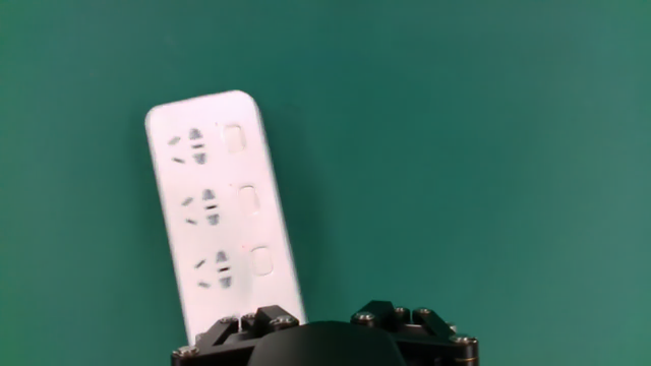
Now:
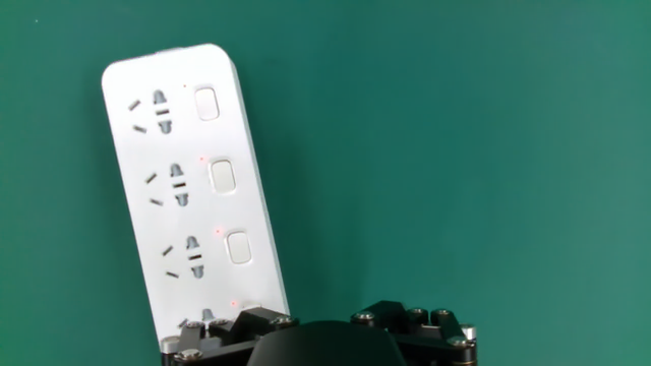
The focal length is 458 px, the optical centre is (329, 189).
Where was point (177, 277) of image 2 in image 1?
[208, 287]
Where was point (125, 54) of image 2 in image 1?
[166, 99]
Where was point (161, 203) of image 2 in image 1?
[195, 223]
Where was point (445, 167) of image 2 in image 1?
[440, 191]
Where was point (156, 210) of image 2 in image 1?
[191, 229]
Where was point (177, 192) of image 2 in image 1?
[209, 213]
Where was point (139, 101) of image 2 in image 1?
[179, 137]
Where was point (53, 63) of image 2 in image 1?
[105, 107]
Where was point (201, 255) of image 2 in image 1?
[229, 268]
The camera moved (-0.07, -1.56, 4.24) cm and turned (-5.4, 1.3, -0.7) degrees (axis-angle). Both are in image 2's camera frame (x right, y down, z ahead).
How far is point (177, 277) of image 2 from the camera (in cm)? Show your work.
Same point in image 1: (208, 287)
Lens distortion: small
Corrected for the turn = (208, 287) rotated by (5.4, -1.3, 0.7) degrees = (198, 242)
Disparity in y = 242 - 277 = -35 px
Pixels from centre = 242 - 189 = 53 px
Depth = (focal length · move down - pixels from centre · move ahead) / disparity = (458 · (-1.56) - 53 · 4.24) / (-35) = (-714.48 - 224.72) / (-35) = -939.2 / (-35) = 26.8 cm
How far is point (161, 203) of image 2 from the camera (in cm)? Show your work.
Same point in image 1: (195, 223)
Lens distortion: small
Corrected for the turn = (195, 223) rotated by (5.4, -1.3, 0.7) degrees = (184, 178)
Disparity in y = 178 - 203 = -25 px
Pixels from centre = 178 - 189 = -11 px
Depth = (focal length · move down - pixels from centre · move ahead) / disparity = (458 · (-1.56) - (-11) · 4.24) / (-25) = (-714.48 - (-46.64)) / (-25) = -667.84 / (-25) = 26.7 cm
